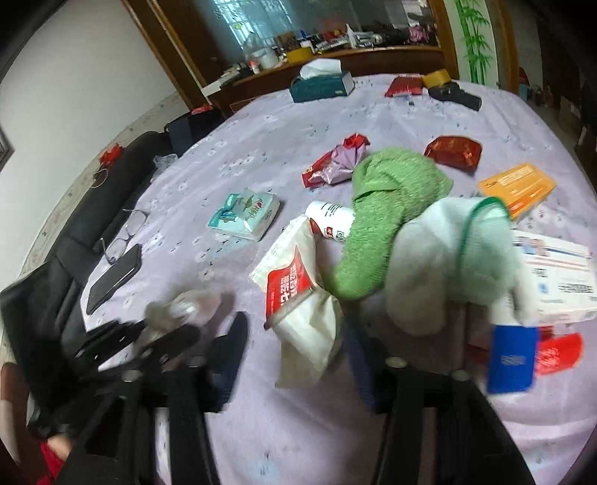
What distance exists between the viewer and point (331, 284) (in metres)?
0.156

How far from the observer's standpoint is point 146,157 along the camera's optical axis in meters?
1.036

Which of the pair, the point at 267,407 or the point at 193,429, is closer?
the point at 193,429

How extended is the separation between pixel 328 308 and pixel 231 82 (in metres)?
1.216

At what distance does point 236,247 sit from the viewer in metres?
0.241

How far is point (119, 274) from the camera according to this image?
12.15 inches

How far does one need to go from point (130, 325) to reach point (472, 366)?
0.267 meters

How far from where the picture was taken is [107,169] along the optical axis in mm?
927

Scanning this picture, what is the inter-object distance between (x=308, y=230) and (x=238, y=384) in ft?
0.434

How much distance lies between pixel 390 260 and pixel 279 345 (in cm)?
9.8

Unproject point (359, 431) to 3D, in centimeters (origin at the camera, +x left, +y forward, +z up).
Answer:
(-3.9, 10.4, -10.4)

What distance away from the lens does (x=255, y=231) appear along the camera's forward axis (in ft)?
0.732

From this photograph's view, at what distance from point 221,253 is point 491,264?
0.240m

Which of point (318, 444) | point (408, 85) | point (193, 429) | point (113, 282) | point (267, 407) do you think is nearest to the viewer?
point (193, 429)

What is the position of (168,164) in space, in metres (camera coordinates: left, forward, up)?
(0.698, 1.052, 0.516)

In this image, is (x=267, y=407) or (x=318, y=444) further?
(x=267, y=407)

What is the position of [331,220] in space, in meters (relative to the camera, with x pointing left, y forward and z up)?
(-0.029, 0.176, 0.029)

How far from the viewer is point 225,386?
7.0 cm

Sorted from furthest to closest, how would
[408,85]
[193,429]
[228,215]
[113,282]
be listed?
[408,85] > [113,282] > [228,215] > [193,429]

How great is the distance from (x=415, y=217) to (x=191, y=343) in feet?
0.612

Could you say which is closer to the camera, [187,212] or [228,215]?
[228,215]

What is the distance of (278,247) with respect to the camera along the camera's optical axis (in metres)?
0.194

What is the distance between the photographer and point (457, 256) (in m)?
0.091
